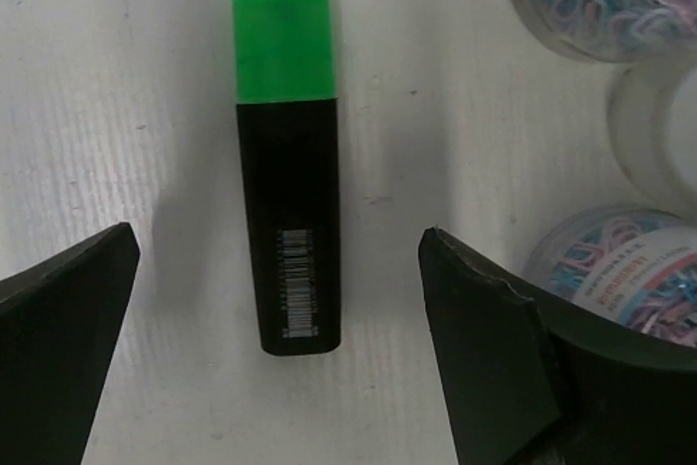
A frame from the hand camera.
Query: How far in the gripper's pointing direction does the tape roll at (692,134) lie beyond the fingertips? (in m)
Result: 0.033 m
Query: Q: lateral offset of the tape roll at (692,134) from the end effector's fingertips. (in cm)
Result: 12.3 cm right
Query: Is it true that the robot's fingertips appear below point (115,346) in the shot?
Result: no
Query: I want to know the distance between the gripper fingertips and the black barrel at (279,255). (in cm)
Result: 0.6 cm
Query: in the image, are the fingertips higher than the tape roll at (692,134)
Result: no
